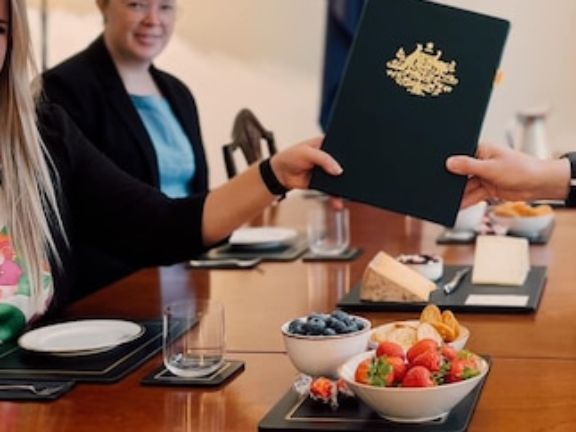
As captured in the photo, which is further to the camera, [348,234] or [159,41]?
[159,41]

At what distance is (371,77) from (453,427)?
0.66 meters

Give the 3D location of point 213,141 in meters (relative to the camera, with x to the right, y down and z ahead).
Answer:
(-0.37, -0.37, 5.81)

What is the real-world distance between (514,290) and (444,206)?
52cm

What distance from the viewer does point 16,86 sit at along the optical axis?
7.83ft

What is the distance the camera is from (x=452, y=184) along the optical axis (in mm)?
1896

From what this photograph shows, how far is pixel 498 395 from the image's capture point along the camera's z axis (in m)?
1.65

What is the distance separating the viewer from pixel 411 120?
6.26 feet

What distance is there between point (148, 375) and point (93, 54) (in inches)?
79.4

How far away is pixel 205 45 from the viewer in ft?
18.7

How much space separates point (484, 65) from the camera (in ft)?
6.12

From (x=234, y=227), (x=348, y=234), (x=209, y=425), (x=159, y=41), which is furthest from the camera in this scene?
(x=159, y=41)

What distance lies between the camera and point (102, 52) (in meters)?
3.68

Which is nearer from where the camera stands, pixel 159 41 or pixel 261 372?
pixel 261 372

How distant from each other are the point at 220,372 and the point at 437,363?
0.41 meters

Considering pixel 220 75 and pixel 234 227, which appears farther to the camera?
pixel 220 75

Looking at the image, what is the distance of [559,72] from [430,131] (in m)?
3.45

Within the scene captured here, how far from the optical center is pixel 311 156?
2075 mm

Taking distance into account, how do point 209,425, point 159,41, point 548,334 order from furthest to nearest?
point 159,41 > point 548,334 > point 209,425

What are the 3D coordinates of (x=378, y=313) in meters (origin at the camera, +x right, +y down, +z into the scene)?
(0.17, 0.19, 2.19)

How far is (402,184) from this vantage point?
1917 mm

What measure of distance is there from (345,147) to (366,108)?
76 millimetres

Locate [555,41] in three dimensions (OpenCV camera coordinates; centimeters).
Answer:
(124, -81, 515)
